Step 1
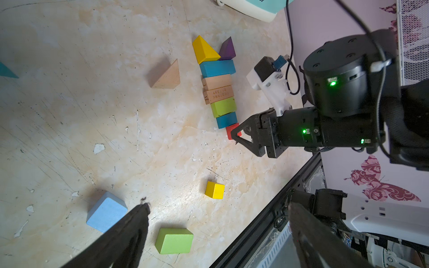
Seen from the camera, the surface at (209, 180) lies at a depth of 30.4 centimetres.
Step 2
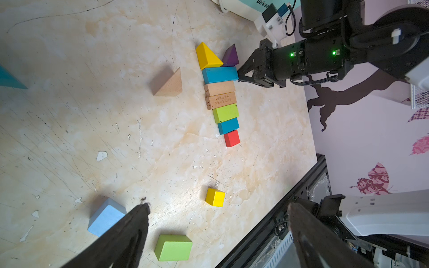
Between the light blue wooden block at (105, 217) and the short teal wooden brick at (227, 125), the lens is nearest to the light blue wooden block.
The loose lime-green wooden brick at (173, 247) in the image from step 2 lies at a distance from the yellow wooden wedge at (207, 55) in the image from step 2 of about 31.1 centimetres.
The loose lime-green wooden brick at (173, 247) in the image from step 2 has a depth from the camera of 22.9 centimetres.
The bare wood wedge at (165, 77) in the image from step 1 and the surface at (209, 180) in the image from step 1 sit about 20.0 centimetres from each other.
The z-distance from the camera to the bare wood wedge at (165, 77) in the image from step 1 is 23.6 centimetres.
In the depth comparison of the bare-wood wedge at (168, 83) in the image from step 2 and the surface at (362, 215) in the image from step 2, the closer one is the bare-wood wedge at (168, 83) in the image from step 2.
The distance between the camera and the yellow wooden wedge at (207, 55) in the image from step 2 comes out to 28.9 centimetres.
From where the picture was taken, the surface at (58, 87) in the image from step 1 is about 18.0 centimetres away.
